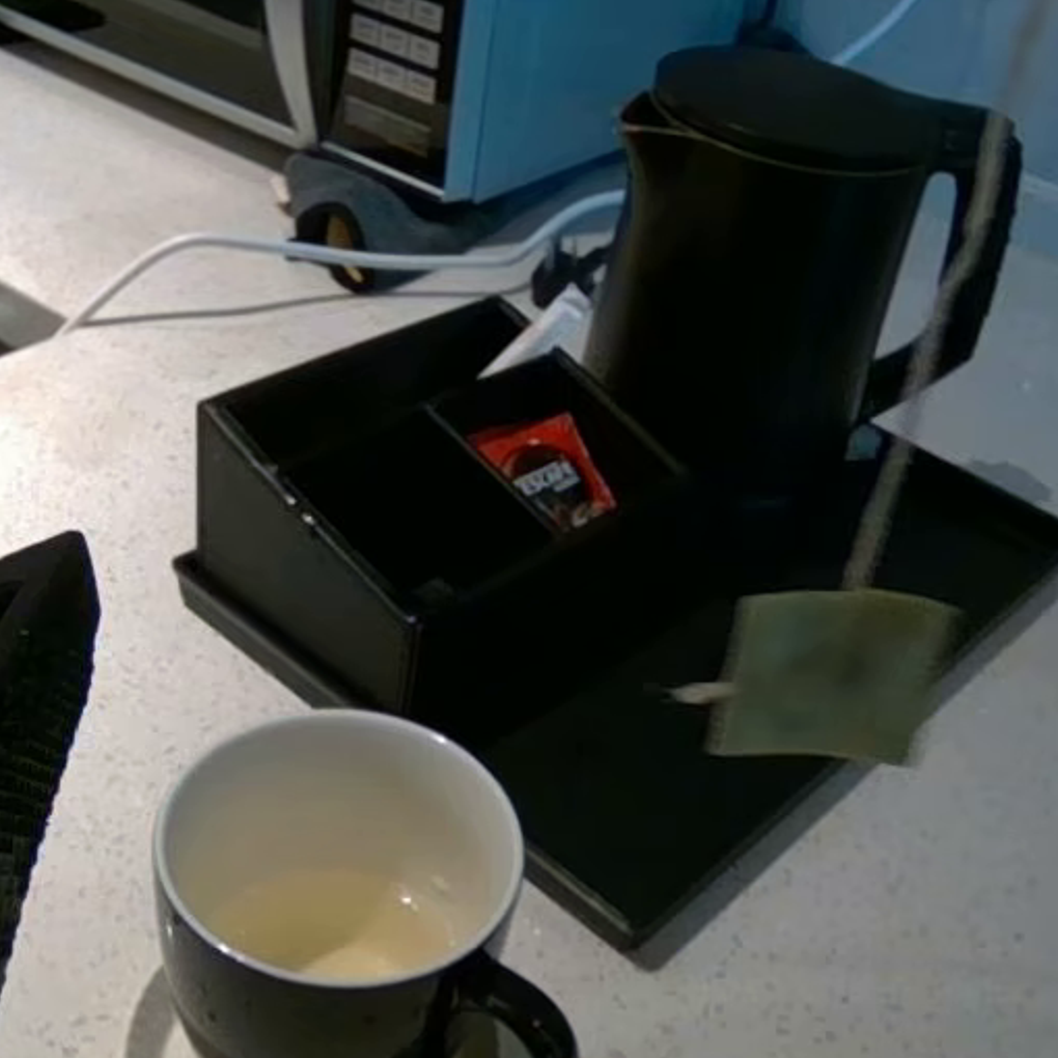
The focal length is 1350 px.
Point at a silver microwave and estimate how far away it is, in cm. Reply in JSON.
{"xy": [426, 28], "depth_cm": 74.1}
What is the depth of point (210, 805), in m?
0.355
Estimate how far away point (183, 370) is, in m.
0.682
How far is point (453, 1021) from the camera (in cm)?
35.0
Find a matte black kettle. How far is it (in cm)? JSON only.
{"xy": [785, 152], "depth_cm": 48.9}
